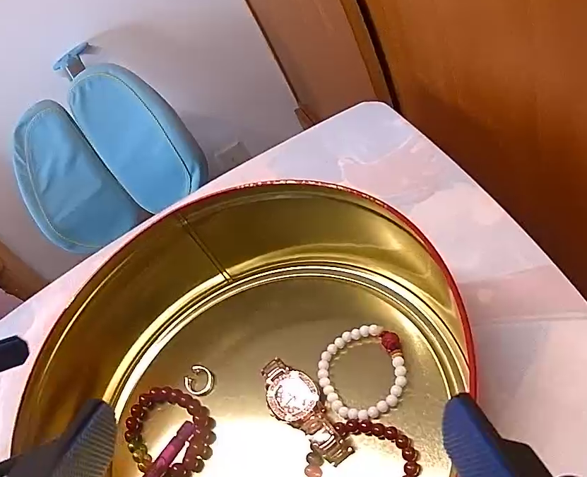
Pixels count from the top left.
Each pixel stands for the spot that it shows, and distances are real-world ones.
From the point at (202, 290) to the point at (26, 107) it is 108.6cm.
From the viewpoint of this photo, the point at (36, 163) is 86.9cm away.
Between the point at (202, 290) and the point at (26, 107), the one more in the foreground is the point at (202, 290).
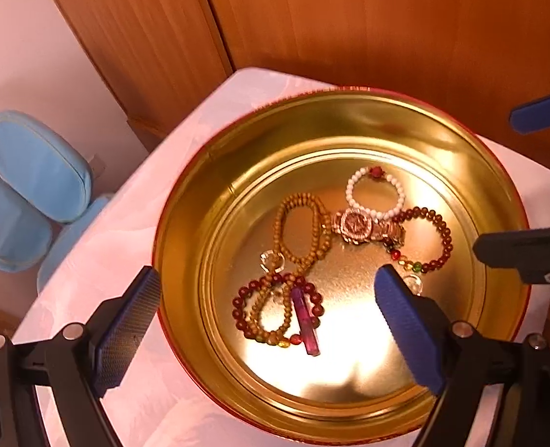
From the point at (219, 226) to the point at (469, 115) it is 36.0cm.
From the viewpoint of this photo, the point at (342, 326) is 22.7cm away.
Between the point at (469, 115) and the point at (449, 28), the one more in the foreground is the point at (449, 28).
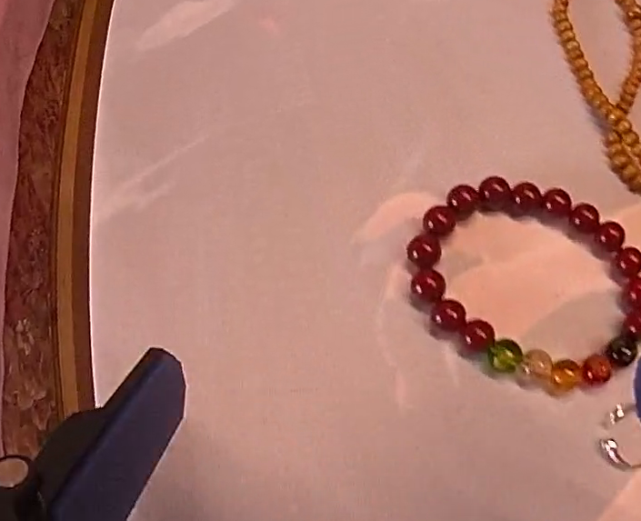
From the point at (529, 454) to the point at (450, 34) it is 14.4cm.
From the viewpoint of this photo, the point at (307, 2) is 19.3cm away.
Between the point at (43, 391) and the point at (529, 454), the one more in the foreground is the point at (529, 454).
